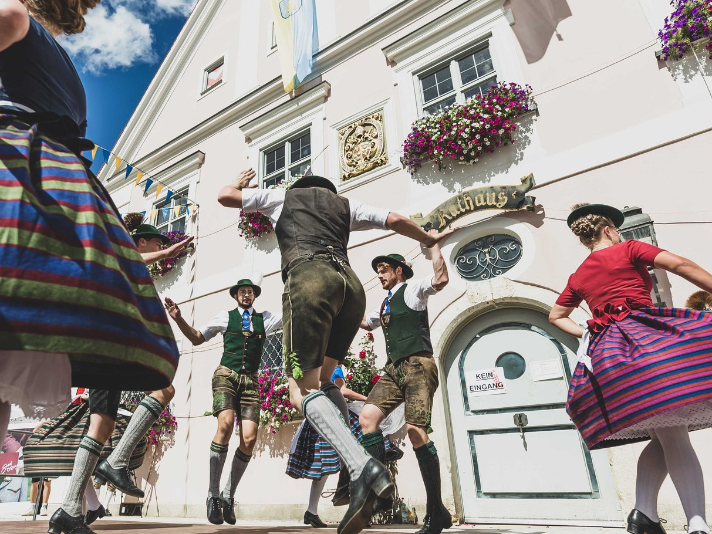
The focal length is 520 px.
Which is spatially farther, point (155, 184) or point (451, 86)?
point (155, 184)

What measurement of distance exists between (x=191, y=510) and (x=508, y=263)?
5.73 meters

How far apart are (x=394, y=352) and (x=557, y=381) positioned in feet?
7.43

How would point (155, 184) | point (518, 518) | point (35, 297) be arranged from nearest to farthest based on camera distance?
point (35, 297), point (518, 518), point (155, 184)

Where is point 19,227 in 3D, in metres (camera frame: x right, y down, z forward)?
(-0.67, -0.08, 0.95)

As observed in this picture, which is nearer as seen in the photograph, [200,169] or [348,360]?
[348,360]

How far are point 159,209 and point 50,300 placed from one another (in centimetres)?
1096

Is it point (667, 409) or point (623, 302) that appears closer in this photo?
point (667, 409)

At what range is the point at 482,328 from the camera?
633 centimetres

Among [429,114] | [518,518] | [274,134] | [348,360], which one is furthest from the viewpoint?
[274,134]

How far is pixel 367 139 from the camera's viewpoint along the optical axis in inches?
318

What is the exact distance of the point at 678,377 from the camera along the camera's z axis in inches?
91.7

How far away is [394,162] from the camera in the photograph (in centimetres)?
763

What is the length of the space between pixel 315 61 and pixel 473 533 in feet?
26.5

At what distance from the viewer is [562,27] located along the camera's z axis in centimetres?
697

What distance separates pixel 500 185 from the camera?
646 cm

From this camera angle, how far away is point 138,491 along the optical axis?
328 centimetres

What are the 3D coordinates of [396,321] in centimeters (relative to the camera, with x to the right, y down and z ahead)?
(32, 46, 450)

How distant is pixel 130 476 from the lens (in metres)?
3.53

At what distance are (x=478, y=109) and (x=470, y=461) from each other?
4213 mm

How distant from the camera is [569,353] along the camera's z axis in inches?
228

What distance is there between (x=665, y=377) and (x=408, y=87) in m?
6.59

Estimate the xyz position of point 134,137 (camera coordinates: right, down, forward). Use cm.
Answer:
(-584, -342, 1293)
